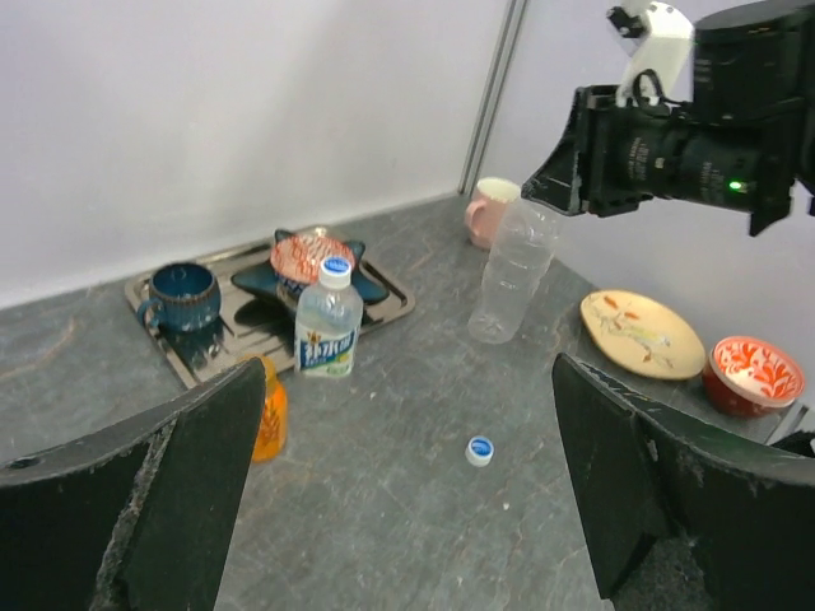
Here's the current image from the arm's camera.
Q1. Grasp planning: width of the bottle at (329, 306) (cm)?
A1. roughly 6.5 cm

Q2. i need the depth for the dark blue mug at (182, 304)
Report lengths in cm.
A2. roughly 60.2 cm

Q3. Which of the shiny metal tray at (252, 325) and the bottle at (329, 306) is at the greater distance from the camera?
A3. the shiny metal tray

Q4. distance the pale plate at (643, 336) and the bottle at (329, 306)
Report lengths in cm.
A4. roughly 55.5 cm

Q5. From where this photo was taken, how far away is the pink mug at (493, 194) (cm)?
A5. roughly 88.6 cm

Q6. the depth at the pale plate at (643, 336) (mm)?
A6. roughly 805 mm

